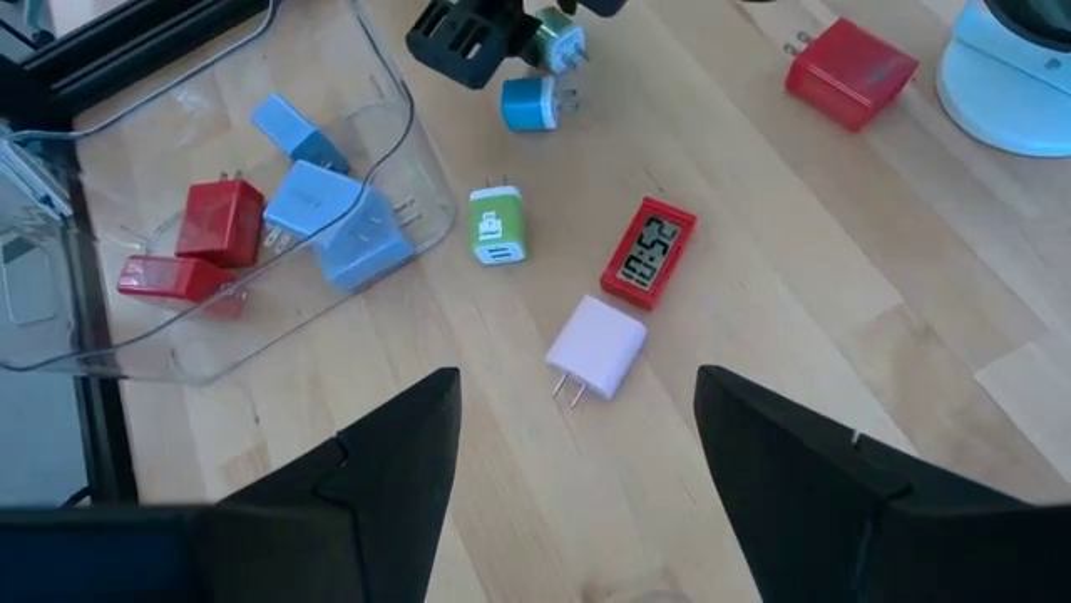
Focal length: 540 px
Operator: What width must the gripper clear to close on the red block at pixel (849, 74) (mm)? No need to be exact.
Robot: 59 millimetres
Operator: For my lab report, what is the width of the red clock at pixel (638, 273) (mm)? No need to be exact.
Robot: 34 millimetres
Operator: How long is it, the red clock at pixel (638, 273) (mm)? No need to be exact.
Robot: 63 millimetres
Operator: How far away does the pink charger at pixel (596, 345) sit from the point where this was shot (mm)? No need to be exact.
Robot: 301 millimetres
